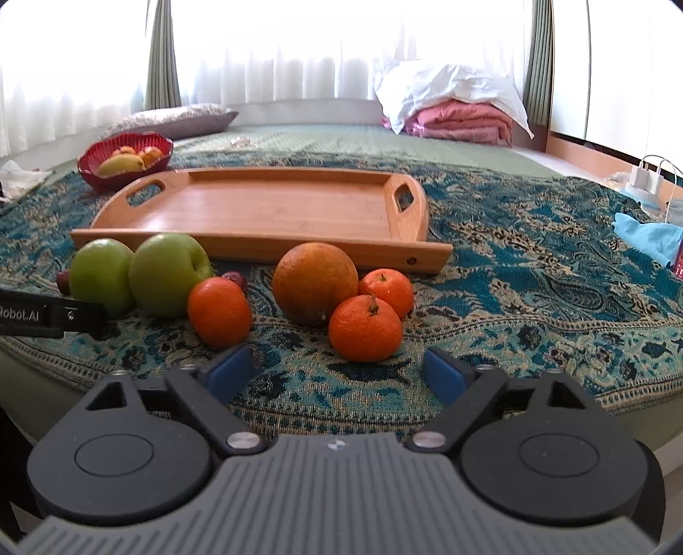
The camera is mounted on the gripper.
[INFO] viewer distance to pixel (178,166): 0.62 m
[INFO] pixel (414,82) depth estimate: 1.26 m
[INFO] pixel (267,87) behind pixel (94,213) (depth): 1.19 m
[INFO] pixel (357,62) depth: 1.47 m
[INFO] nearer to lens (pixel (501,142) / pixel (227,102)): pixel (501,142)
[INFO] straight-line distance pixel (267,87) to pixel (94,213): 1.54 m
